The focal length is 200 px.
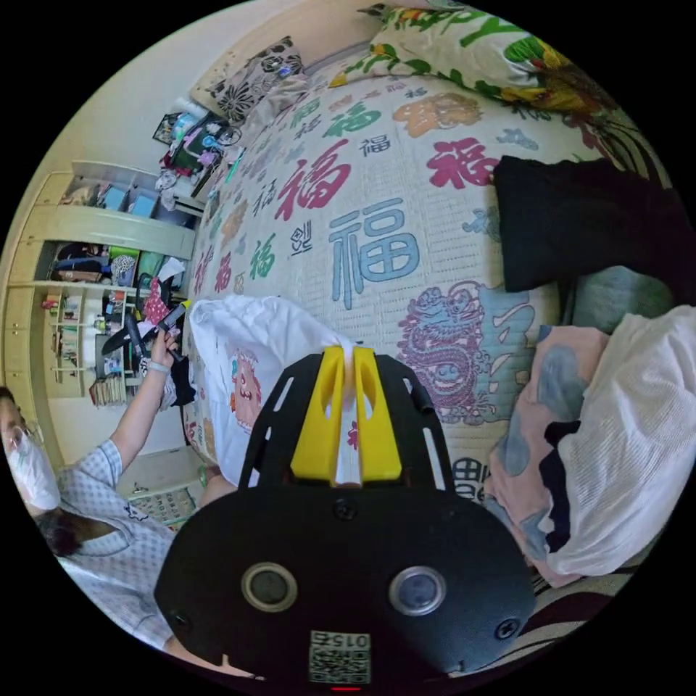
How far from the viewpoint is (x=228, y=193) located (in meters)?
0.646

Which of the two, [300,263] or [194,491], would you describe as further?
[194,491]

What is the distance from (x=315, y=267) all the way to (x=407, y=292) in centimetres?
17.4

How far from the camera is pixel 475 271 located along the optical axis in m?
0.206

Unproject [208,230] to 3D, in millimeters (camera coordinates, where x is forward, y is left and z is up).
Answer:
(733, 678, 598)

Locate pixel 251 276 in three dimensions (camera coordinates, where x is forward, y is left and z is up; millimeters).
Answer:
(451, 242, 194)

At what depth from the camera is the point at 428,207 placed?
230mm

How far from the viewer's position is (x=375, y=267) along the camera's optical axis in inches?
10.82

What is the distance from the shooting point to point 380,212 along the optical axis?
0.873 ft

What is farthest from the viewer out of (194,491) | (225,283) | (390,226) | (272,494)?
(194,491)

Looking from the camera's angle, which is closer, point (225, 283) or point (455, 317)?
point (455, 317)

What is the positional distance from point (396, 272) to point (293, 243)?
0.236 meters

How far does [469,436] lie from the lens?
0.217 m

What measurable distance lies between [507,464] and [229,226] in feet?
3.075

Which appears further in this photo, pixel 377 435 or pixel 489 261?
pixel 489 261

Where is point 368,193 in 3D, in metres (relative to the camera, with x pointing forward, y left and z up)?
(0.275, -0.032, 0.267)

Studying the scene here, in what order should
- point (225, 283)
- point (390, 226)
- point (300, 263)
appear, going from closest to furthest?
point (390, 226)
point (300, 263)
point (225, 283)

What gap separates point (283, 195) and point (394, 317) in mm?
433

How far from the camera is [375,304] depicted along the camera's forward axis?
0.279 m

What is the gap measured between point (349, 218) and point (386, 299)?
0.161 m

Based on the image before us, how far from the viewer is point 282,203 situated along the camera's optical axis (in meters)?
0.397

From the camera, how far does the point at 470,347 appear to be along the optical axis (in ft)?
0.710

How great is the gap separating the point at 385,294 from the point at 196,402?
89.5 centimetres
